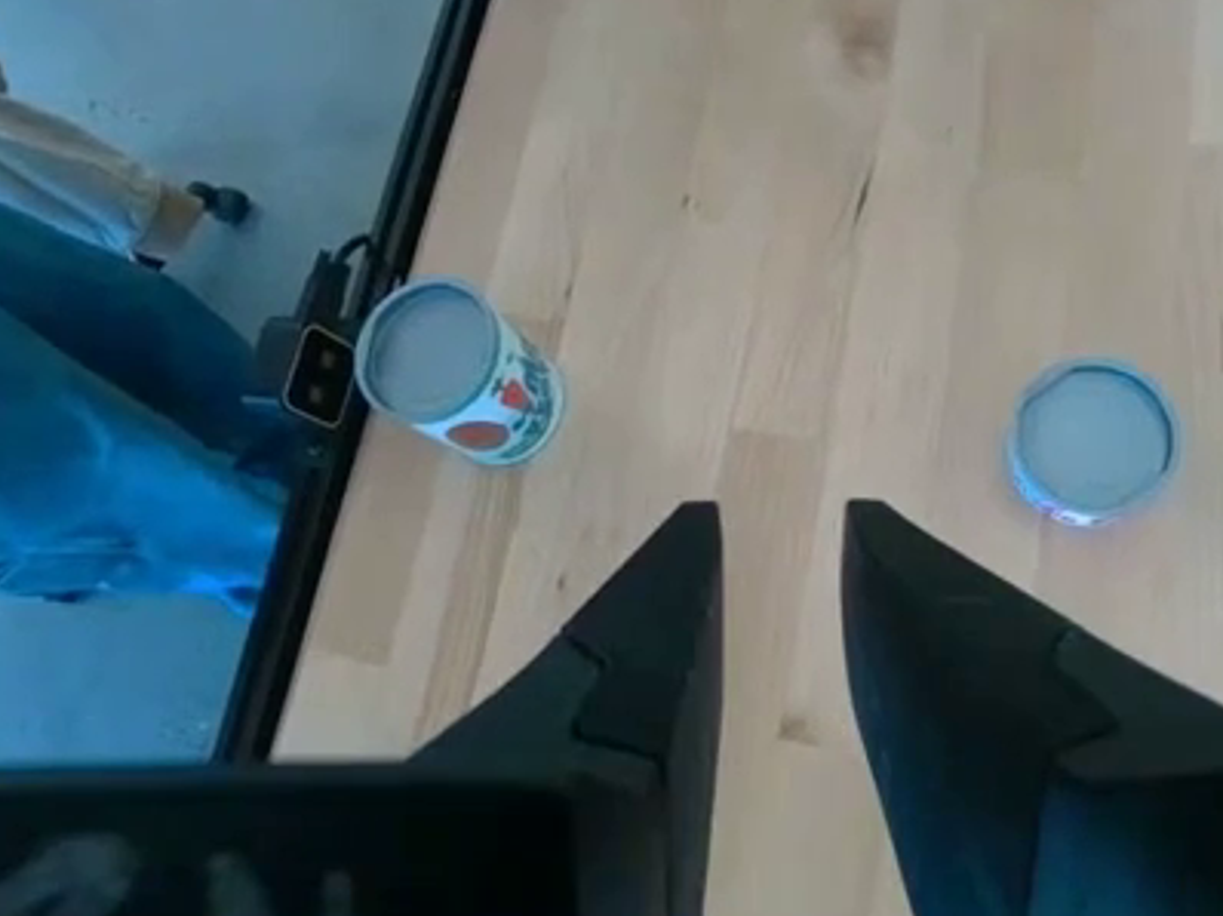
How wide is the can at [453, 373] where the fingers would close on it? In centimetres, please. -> 6.0 centimetres
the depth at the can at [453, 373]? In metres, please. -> 0.424 metres
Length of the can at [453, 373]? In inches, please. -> 4.0 inches
